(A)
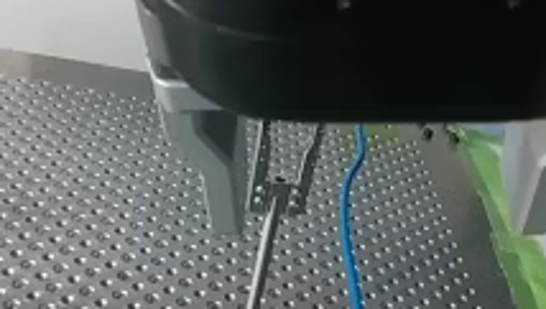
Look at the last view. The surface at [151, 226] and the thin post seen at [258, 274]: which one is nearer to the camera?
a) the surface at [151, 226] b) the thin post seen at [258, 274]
b
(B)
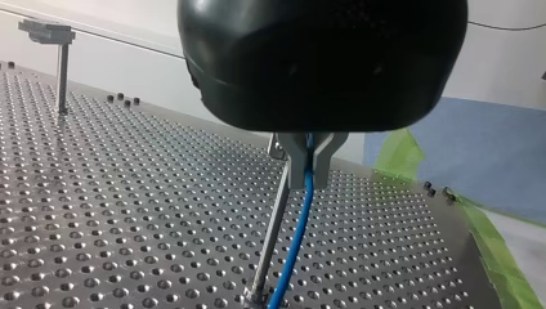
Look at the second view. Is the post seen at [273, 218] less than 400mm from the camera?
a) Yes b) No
a
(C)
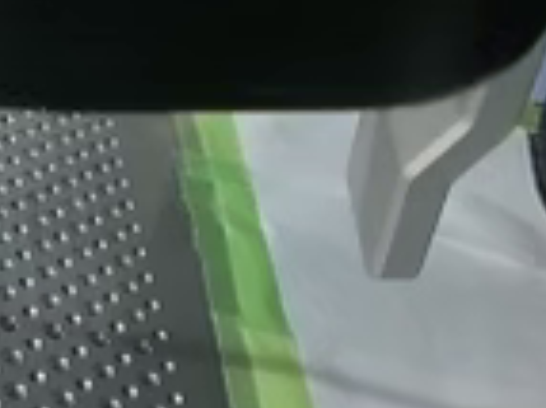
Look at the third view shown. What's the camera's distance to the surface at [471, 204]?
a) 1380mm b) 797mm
b
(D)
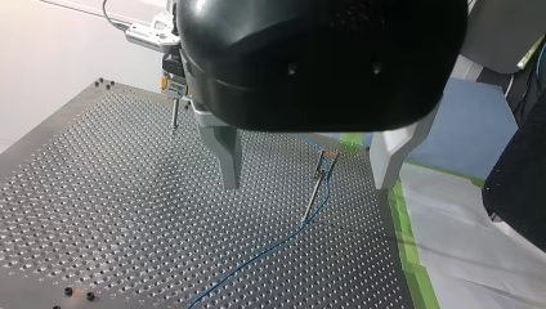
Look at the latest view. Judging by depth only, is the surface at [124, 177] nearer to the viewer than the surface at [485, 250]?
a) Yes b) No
a
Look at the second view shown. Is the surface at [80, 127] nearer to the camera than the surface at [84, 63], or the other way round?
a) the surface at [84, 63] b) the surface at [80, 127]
b
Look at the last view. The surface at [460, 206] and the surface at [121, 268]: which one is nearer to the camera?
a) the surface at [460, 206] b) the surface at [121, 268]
b
